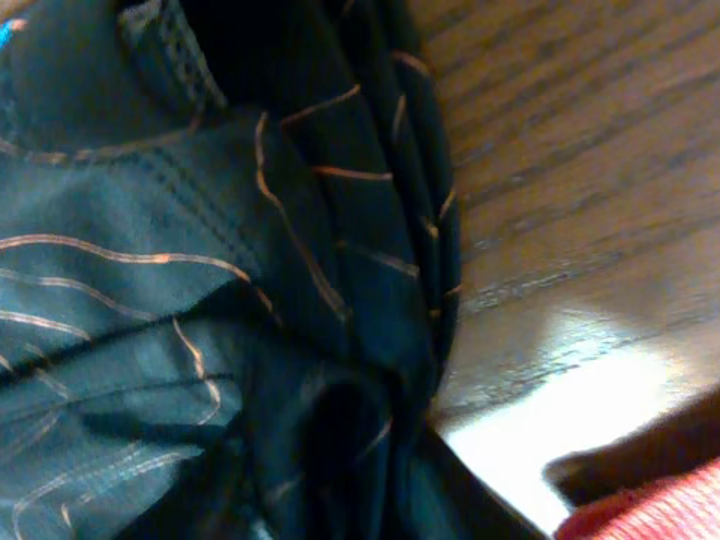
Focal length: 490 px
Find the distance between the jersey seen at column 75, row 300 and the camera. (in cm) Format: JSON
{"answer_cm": 8.8}
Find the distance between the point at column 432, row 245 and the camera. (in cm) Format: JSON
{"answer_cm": 7.6}
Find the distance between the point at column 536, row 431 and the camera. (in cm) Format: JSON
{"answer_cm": 8.8}
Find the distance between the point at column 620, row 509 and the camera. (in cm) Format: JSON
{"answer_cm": 8.0}
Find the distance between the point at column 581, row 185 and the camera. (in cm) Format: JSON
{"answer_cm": 7.1}
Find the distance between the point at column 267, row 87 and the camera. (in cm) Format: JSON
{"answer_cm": 7.0}
